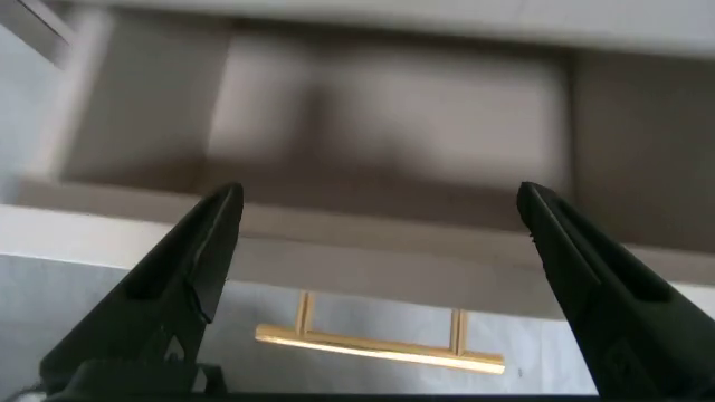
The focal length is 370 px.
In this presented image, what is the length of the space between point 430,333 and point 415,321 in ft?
0.108

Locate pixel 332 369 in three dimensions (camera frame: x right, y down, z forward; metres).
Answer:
(-0.039, 0.281, 0.610)

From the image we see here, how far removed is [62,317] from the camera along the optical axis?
654 millimetres

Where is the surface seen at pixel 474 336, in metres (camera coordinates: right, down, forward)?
(0.201, 0.230, 0.618)

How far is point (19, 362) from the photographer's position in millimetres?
639

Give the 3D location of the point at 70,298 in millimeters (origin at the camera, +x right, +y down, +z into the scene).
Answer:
(-519, 178, 661)

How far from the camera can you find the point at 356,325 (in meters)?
0.629

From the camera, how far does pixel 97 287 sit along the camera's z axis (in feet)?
2.179

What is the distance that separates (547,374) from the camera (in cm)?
60.2

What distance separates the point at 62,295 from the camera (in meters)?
0.662

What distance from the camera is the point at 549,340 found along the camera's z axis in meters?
0.611

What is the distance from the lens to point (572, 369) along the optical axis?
606mm

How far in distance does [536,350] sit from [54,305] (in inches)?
33.70

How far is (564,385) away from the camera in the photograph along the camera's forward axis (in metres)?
0.598
